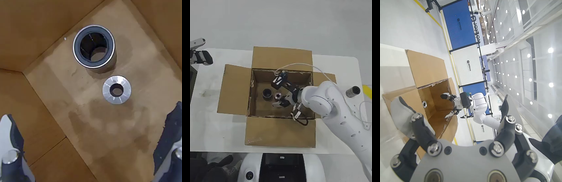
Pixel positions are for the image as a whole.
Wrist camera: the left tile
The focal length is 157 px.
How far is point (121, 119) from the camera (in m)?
0.258
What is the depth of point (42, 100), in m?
0.277
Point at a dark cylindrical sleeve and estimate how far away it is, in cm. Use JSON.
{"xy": [93, 47], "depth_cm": 23.7}
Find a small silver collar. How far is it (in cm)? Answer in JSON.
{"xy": [117, 90], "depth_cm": 21.6}
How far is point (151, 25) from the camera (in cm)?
22.7
